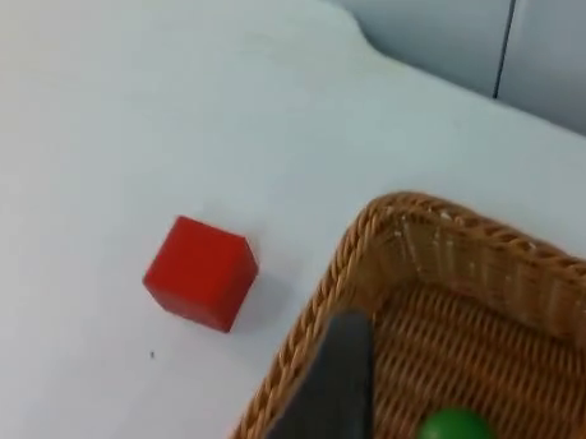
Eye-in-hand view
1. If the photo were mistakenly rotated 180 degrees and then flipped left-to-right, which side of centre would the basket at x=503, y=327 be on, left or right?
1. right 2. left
1
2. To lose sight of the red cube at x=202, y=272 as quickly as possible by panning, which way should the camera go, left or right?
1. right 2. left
1
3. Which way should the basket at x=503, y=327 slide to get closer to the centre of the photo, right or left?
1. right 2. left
2
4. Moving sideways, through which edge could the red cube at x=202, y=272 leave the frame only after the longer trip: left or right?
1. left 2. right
2
